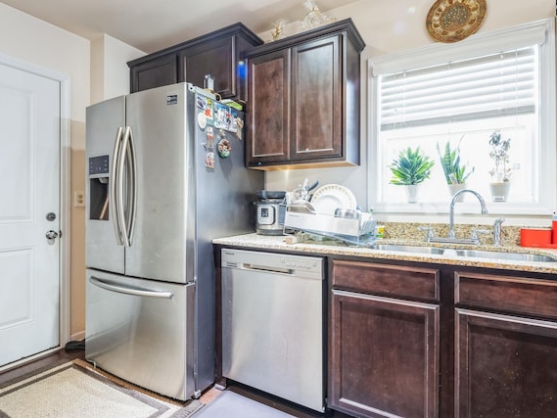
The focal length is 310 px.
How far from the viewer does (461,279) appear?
1310mm

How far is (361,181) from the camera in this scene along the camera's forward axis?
221 cm

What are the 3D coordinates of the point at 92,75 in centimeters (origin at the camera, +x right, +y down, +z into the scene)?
(-158, -113, 261)

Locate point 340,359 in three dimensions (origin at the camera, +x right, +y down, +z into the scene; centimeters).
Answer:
(31, 75, 156)

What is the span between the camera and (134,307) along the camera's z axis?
1.89 metres

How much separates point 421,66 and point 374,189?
84 centimetres

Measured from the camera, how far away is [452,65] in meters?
2.00

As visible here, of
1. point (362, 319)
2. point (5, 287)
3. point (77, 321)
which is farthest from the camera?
point (77, 321)

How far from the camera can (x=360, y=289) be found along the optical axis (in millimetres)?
1509

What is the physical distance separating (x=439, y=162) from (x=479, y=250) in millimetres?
625

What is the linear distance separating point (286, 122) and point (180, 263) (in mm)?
1136

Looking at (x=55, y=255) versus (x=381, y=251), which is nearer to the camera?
(x=381, y=251)

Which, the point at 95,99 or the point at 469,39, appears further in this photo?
the point at 95,99

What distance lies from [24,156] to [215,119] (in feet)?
4.86

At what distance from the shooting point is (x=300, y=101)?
2056 mm

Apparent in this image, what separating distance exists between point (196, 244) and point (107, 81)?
176cm

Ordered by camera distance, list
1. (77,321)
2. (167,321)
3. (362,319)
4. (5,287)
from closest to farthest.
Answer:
(362,319)
(167,321)
(5,287)
(77,321)

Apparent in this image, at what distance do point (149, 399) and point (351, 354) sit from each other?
120 centimetres

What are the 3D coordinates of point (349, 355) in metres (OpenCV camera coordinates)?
(0.35, 0.72, 1.54)

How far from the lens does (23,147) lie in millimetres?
2206

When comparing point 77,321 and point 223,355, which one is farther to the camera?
point 77,321

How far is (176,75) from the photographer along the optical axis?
98.0 inches

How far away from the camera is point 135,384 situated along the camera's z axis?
1.92 m
